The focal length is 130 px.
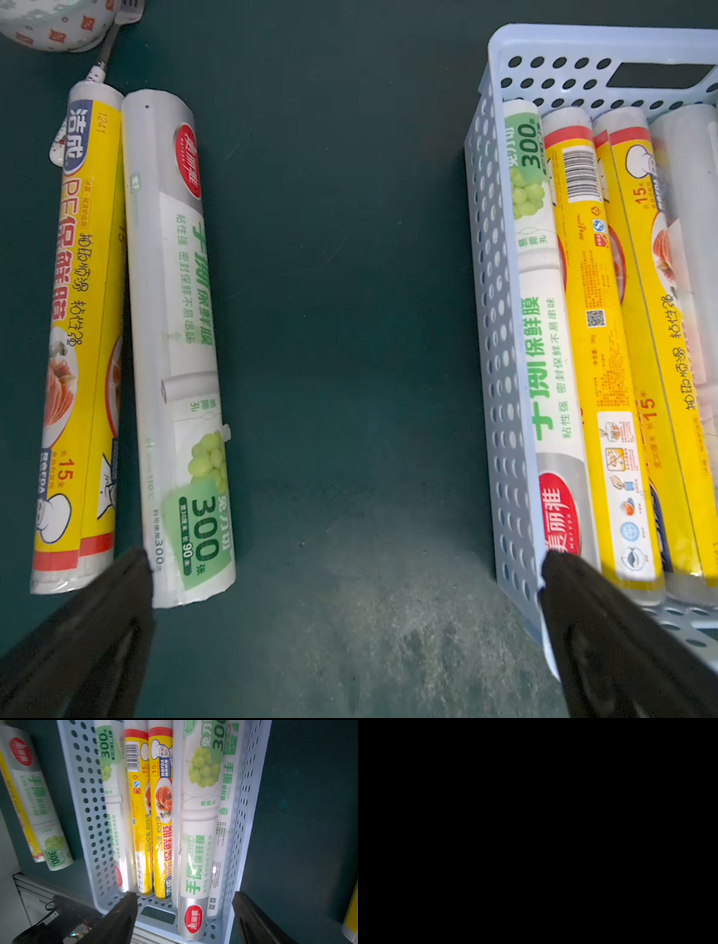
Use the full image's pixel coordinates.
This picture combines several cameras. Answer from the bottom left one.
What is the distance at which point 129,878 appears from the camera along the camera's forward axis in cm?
26.2

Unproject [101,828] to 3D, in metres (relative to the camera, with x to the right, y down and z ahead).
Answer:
(-0.151, -0.001, 0.236)

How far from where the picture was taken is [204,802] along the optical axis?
0.449 ft

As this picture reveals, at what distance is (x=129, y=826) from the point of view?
23.6cm

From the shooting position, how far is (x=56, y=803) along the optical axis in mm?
323

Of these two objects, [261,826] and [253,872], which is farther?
[253,872]

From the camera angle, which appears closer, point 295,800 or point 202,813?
point 202,813

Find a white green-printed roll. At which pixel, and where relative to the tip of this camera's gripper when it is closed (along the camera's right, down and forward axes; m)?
(197, 835), offset (0.013, -0.044, 0.054)

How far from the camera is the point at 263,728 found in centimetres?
11.5

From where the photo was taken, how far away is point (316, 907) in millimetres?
222

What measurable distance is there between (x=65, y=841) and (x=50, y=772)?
159 millimetres

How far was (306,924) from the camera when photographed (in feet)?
0.767

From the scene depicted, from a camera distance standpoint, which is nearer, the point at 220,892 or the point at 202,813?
the point at 202,813

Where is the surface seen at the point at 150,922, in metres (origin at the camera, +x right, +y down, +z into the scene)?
(-0.058, 0.158, 0.229)

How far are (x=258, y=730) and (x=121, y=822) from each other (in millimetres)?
227

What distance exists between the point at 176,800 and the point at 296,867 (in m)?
0.228

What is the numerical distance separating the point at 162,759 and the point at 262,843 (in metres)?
0.208

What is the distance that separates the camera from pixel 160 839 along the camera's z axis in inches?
8.67
